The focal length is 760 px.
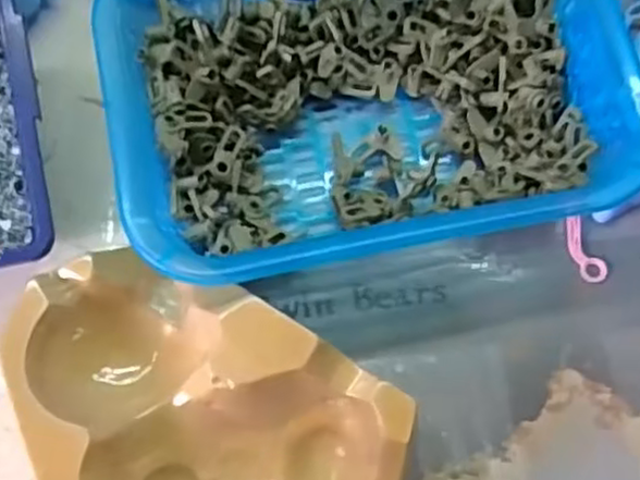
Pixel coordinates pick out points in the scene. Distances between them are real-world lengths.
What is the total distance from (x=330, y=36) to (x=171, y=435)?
228 mm

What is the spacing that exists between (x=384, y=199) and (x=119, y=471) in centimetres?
18.7

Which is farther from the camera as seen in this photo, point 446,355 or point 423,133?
point 423,133

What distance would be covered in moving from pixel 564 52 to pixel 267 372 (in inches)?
9.24

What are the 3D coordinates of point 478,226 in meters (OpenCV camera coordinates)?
(0.075, -0.006, 0.361)

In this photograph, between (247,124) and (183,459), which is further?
(247,124)

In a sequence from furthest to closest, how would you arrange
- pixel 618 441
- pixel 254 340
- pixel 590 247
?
pixel 590 247 → pixel 618 441 → pixel 254 340

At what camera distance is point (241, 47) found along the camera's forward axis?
41.3 centimetres

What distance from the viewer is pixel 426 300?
39.5 cm

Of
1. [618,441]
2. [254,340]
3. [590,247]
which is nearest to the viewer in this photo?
[254,340]

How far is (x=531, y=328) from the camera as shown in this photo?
1.260ft

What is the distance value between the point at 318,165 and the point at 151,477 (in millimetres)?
186

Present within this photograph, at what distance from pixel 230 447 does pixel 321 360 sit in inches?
2.36

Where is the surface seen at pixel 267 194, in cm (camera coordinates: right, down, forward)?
(-2.8, -2.4, 40.8)

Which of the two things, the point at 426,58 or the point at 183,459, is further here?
the point at 426,58

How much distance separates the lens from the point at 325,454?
34.4 cm

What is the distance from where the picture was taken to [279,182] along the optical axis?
41.2 centimetres

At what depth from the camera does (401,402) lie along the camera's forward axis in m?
0.321

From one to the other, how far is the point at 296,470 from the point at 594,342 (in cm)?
16.6

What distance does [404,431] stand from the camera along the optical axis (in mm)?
319

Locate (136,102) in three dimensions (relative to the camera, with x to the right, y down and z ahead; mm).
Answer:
(-91, -67, 384)

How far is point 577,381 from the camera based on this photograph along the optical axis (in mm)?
379

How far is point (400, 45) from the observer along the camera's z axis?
0.429 m
